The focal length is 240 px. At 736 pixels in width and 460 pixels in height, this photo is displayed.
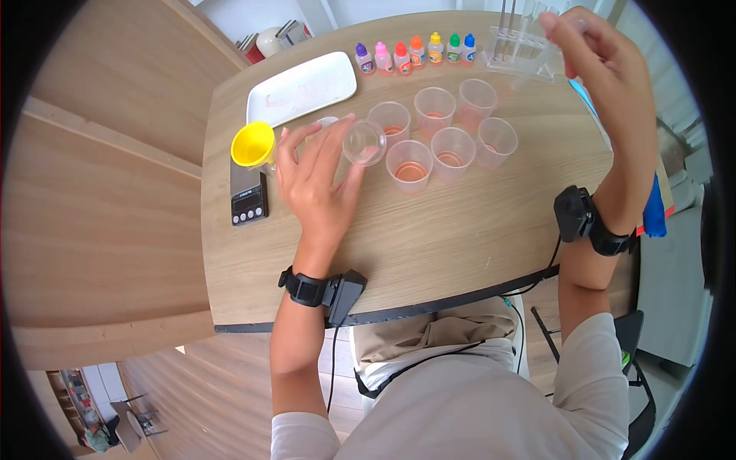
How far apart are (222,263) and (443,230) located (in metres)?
0.367

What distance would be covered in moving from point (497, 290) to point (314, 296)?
24.1 cm

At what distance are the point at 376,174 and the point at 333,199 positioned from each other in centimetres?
13.7

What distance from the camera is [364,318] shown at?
0.309m

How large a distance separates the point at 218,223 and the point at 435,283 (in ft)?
1.237

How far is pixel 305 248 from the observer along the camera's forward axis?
0.255 metres

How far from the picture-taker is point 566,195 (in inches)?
5.52

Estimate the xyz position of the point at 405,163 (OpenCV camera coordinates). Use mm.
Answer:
(62, -97, 304)

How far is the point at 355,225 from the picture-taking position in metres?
0.327

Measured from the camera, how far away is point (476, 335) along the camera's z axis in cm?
40.3

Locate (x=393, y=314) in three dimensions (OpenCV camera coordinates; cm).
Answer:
(4.6, 10.7, 30.5)

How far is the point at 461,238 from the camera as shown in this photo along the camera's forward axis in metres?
0.290

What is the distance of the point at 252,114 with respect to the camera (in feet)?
1.215

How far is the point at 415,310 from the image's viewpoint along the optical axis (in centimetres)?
29.9

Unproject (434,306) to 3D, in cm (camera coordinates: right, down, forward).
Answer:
(10.0, 9.5, 29.3)

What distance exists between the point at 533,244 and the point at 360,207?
25.5 cm

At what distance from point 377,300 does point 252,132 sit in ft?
0.924

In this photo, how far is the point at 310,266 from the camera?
0.256 meters
